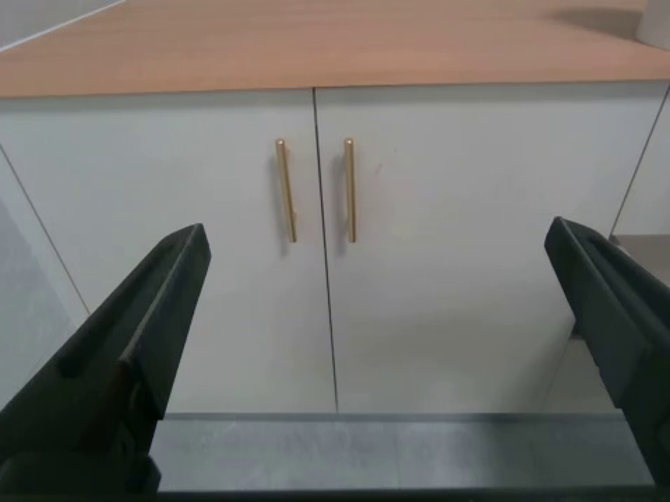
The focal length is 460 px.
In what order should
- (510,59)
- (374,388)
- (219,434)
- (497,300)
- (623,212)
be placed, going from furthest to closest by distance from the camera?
(219,434) → (374,388) → (497,300) → (623,212) → (510,59)

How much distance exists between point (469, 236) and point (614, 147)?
0.20 metres

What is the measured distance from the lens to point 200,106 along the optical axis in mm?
525

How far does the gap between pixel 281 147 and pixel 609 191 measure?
1.370 feet

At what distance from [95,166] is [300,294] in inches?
12.89

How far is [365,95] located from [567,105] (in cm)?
22.8

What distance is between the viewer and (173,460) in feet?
3.09

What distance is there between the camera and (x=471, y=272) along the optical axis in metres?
0.67

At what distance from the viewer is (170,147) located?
1.832 feet

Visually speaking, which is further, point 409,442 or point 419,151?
point 409,442

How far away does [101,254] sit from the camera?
0.67 meters

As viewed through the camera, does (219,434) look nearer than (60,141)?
No

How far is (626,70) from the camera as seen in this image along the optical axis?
47.3cm

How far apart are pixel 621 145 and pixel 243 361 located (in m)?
0.66

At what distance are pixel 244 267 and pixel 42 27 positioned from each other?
0.47 m

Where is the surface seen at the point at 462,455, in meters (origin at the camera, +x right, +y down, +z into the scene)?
(0.265, 0.423, 0.929)

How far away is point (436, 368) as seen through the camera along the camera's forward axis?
2.651 feet

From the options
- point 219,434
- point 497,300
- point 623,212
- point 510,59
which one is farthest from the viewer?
point 219,434

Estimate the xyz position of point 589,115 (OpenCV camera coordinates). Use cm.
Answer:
(29.2, -15.5, 51.3)

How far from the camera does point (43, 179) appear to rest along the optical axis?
0.59 meters

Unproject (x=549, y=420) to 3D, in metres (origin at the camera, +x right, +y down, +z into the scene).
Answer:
(0.466, 0.368, 0.969)

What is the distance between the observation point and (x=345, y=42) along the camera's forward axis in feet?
1.96

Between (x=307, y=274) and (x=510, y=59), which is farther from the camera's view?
(x=307, y=274)
